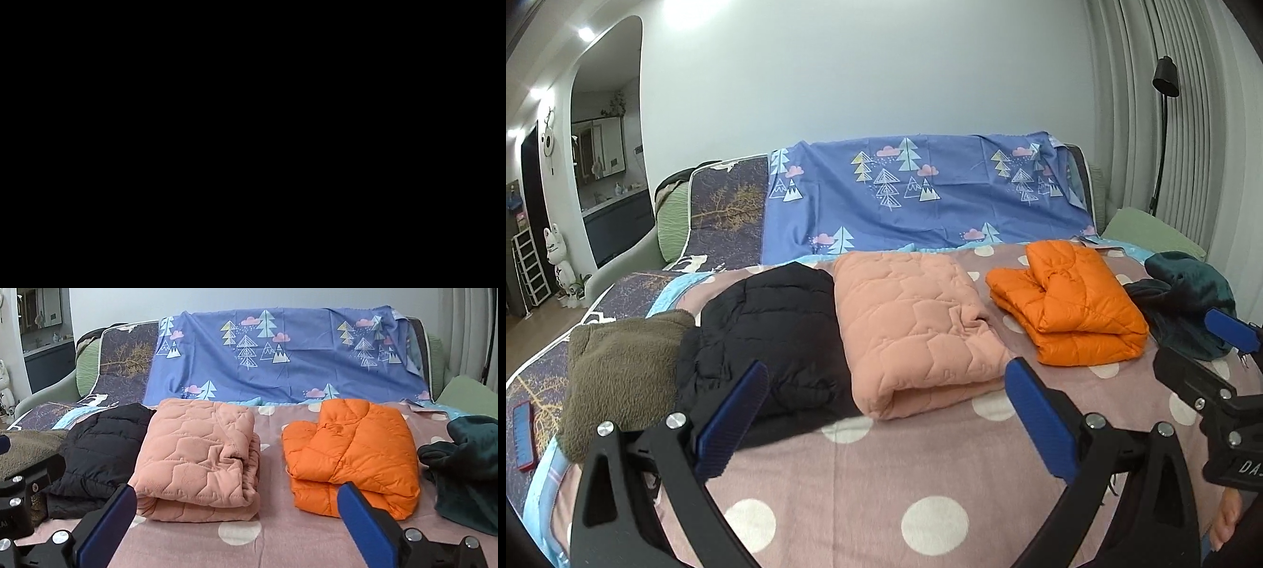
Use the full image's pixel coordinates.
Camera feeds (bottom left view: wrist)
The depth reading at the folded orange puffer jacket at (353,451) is thirty-six centimetres.
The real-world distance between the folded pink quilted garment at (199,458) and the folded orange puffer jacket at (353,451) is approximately twenty-five centimetres.
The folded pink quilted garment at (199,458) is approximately twenty-two centimetres in width.
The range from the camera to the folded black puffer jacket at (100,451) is forty-two centimetres.
